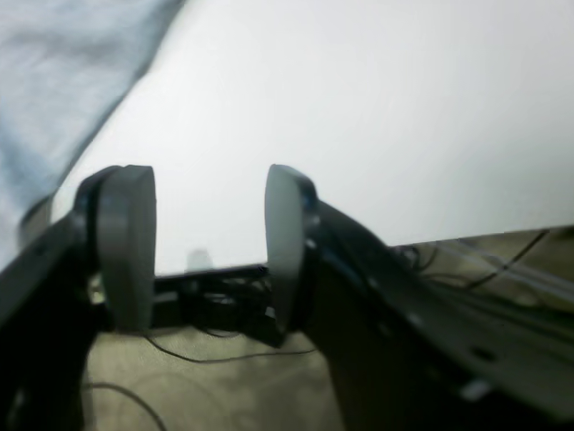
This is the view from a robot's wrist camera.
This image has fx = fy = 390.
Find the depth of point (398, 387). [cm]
6.5 cm
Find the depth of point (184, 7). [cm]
21.4 cm
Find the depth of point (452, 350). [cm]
5.7 cm
